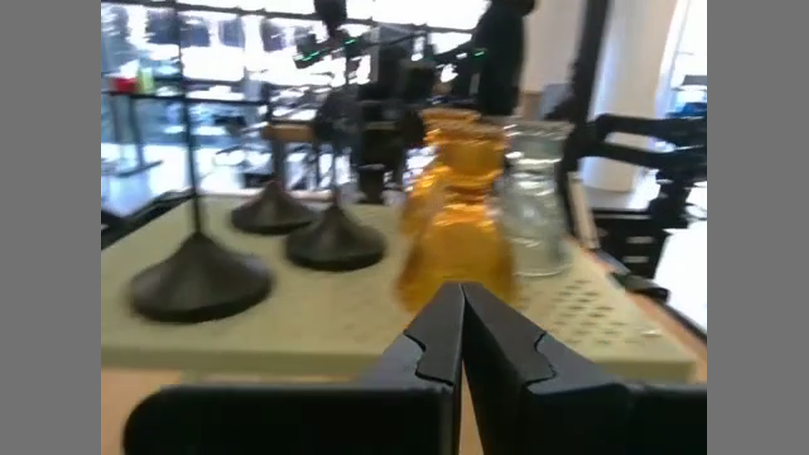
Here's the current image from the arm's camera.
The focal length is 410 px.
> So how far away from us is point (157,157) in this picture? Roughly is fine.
4267 millimeters
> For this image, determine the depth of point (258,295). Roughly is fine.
209 millimeters
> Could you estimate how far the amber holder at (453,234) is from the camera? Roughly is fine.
217 millimeters
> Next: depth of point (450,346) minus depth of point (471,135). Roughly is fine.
-141 millimeters
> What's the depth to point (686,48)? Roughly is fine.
3512 millimeters
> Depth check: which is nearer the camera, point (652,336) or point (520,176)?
Point (652,336)
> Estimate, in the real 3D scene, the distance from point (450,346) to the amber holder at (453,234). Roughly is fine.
150 millimeters
